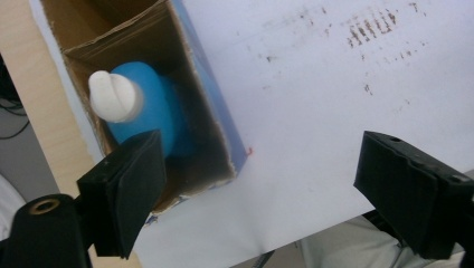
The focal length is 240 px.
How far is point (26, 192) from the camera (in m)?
1.097
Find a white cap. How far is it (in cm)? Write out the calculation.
Pixel: (114, 96)
Edge pixels: (115, 74), (115, 122)
Apparent size = 122 - 74 = 48 px
Actual size ≈ 3.2 cm
Distance = focal length · actual size / apparent size = 240 · 3.2 / 48 = 16.0 cm
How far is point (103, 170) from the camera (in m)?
0.069
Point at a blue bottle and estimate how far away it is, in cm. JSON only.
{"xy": [151, 105], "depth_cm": 18.4}
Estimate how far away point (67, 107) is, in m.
0.383
